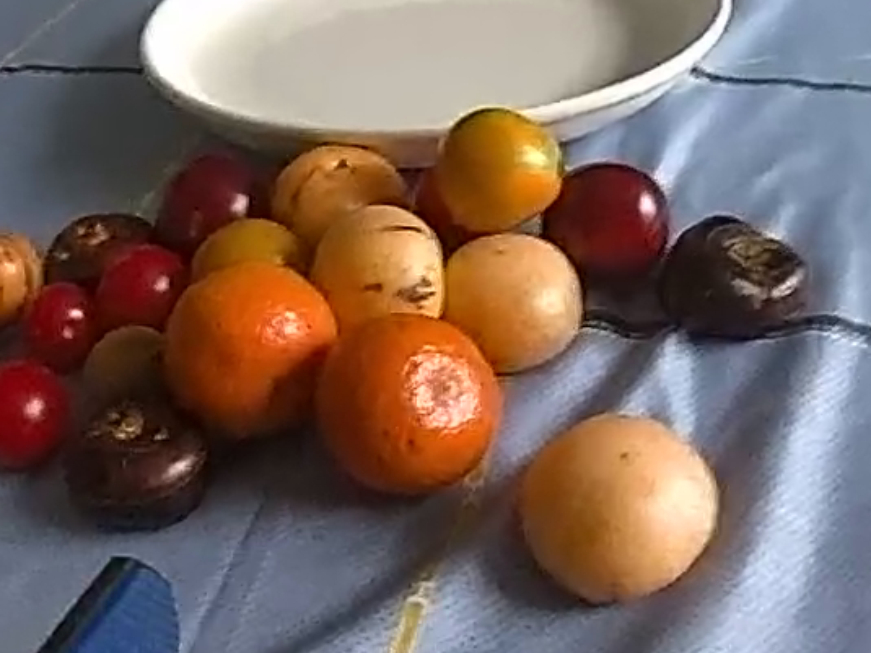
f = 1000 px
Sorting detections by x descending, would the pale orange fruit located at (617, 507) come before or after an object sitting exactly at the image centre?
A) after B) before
B)
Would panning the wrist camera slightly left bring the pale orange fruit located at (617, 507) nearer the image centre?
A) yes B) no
B)
